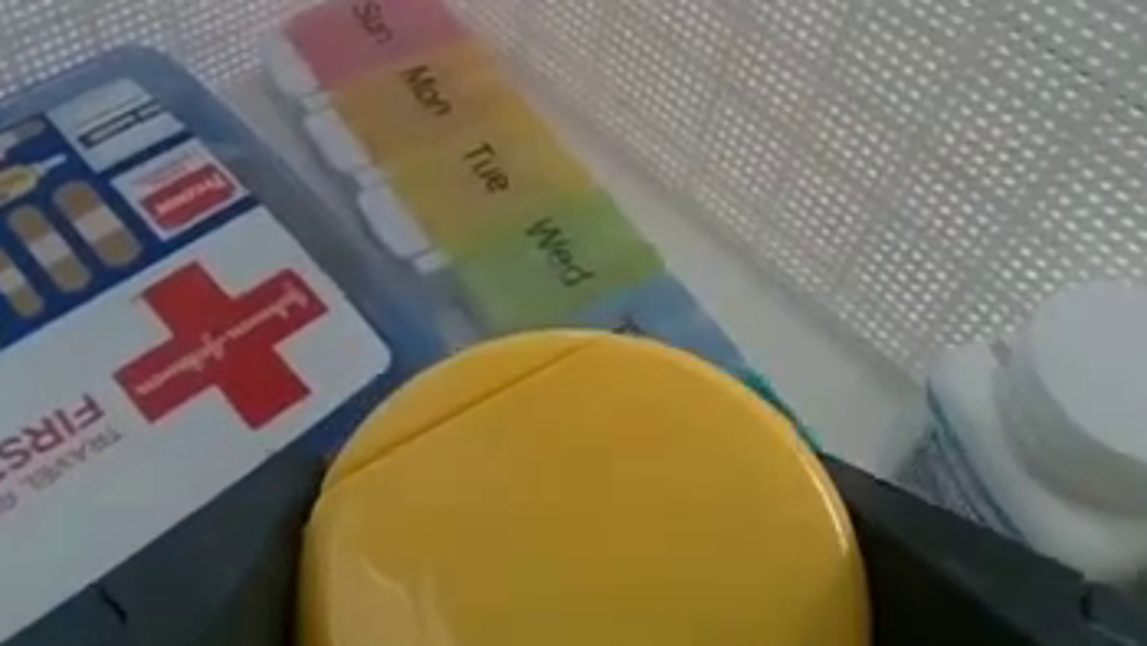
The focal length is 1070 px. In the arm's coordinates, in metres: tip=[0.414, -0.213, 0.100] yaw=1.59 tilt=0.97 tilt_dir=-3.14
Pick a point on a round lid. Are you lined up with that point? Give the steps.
Round lid: at (581, 618)
Where the gripper would land if it went straight down: (578, 497)
Offset right in the picture ~ -0.003 m
Offset up in the picture ~ -0.020 m
Picture right, in the arm's axes = (cos(yaw), sin(yaw)) = (cos(1.59), sin(1.59)) = (-0.019, 1.000)
Picture up, in the arm's axes = (-sin(yaw), cos(yaw)) = (-1.000, -0.019)
Move = offset right * picture right + offset up * picture up = -0.003 * (-0.019, 1.000) + (-0.020) * (-1.000, -0.019) = (0.020, -0.003) m
Goal = tip + move = (0.414, -0.213) + (0.020, -0.003) = (0.434, -0.216) m
Length of the move = sqrt(0.020**2 + (-0.003)**2) = 0.02022 m
Lined up (within 0.02 m)? 0.02022 >= 0.02, so no
